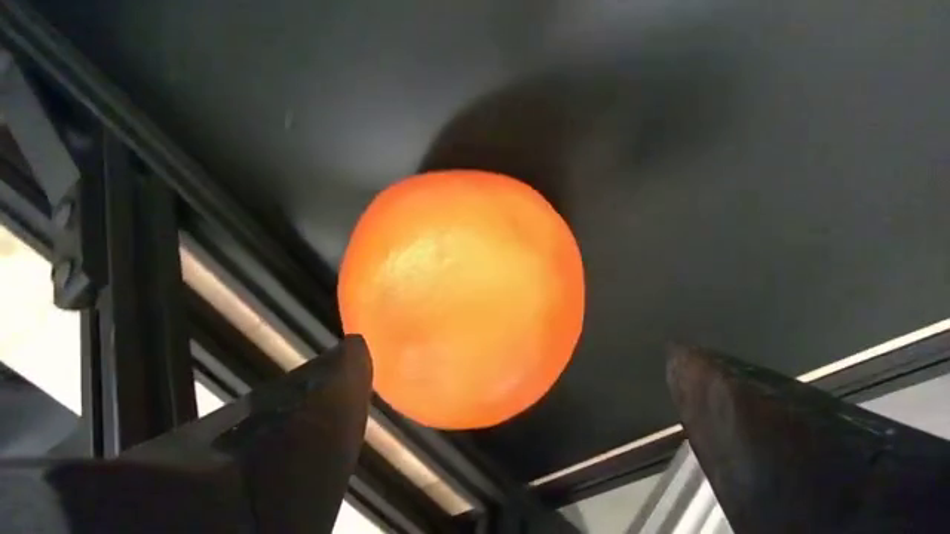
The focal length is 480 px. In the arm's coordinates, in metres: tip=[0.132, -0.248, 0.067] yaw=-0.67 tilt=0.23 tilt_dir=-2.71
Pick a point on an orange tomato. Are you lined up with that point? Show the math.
Orange tomato: pixel (463, 298)
Where the gripper would land: (525, 324)
Offset right in the picture ≈ -0.015 m
Offset up in the picture ≈ 0.007 m
Picture right, in the arm's axes = (cos(yaw), sin(yaw)) = (cos(-0.67), sin(-0.67)) = (0.784, -0.621)
Picture up, in the arm's axes = (-sin(yaw), cos(yaw)) = (0.621, 0.784)
Move = offset right · picture right + offset up · picture up = -0.015 · (0.784, -0.621) + 0.007 · (0.621, 0.784) = (-0.007, 0.015) m
New position = tip + move = (0.132, -0.248) + (-0.007, 0.015) = (0.125, -0.233) m
Distance to move = √((-0.007)² + 0.015²) = 0.017 m
Lined up (within 0.02 m)? 0.017 < 0.02, so yes
